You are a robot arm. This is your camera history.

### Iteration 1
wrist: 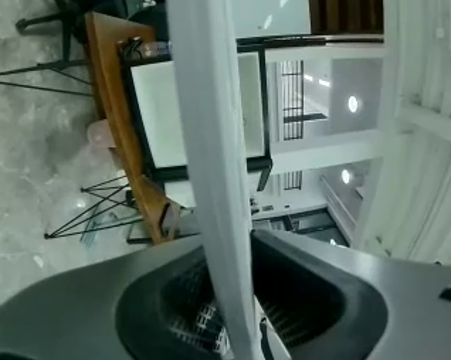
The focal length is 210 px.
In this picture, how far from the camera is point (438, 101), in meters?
Relative to the camera, point (438, 101) sits at a depth of 1.22 m.
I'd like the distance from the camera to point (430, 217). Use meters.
The distance between the lens and point (430, 217) is 1.58 m.
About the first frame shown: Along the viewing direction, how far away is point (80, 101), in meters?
Point (80, 101) is at a depth of 1.38 m.
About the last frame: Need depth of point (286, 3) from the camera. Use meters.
The depth at point (286, 3) is 1.51 m.

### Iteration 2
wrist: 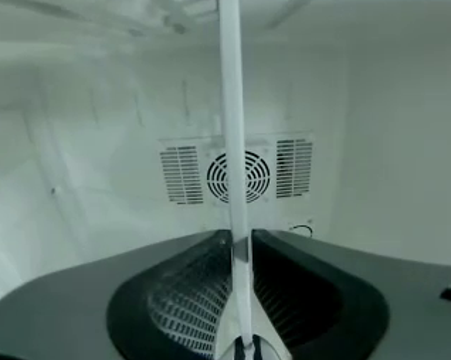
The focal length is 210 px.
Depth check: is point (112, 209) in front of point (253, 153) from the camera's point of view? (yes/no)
No.
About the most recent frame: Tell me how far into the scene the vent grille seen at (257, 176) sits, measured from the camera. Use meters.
The vent grille seen at (257, 176) lies at roughly 0.27 m from the camera.
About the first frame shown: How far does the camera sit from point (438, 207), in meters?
From where the picture was taken, point (438, 207) is about 1.47 m away.
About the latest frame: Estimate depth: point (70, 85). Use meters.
The depth of point (70, 85) is 0.22 m.
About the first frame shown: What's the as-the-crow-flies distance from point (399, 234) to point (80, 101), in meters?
In the real scene, point (399, 234) and point (80, 101) are separated by 3.44 m, point to point.
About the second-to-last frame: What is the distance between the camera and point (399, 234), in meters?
Looking through the camera, point (399, 234) is about 2.10 m away.
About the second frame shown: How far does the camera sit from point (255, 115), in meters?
The distance from the camera to point (255, 115) is 0.23 m.
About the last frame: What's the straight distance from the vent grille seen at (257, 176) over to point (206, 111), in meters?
The distance from the vent grille seen at (257, 176) to point (206, 111) is 0.10 m.
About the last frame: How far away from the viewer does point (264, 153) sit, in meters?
Judging by eye, point (264, 153) is 0.25 m from the camera.
